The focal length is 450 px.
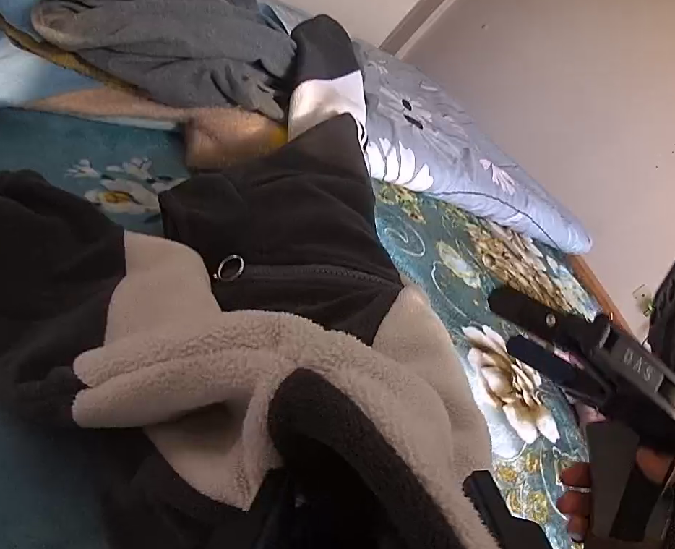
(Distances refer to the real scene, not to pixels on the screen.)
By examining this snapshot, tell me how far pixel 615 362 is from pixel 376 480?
15.7 centimetres

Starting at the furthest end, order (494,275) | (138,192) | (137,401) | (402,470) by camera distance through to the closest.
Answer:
1. (494,275)
2. (138,192)
3. (137,401)
4. (402,470)

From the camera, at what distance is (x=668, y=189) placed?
1800 millimetres

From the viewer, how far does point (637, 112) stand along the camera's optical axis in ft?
6.38

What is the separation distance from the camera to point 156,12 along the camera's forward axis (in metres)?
0.36

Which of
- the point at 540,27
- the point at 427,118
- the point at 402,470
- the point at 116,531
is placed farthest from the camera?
the point at 540,27

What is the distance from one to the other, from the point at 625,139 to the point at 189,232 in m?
2.48

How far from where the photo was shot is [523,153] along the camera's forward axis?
98.52 inches

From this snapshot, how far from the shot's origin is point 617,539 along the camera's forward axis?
0.575ft

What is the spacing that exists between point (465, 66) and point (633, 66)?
4.151ft

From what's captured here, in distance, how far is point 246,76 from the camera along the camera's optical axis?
430 mm

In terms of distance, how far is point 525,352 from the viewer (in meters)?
0.30

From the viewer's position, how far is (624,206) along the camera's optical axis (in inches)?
77.94

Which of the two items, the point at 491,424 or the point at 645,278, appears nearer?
the point at 491,424

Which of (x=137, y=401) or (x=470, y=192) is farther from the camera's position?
(x=470, y=192)

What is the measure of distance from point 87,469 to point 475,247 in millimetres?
656

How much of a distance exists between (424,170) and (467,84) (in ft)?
8.62

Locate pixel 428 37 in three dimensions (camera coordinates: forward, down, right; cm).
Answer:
(325.7, -200.3, 69.4)

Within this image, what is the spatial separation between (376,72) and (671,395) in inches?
44.47

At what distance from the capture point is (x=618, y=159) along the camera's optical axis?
2031 mm

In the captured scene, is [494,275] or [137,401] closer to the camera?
[137,401]

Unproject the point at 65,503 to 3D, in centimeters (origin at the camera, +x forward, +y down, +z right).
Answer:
(17.0, 10.5, -14.1)

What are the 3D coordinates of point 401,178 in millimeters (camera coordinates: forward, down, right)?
(693, -155, 99)
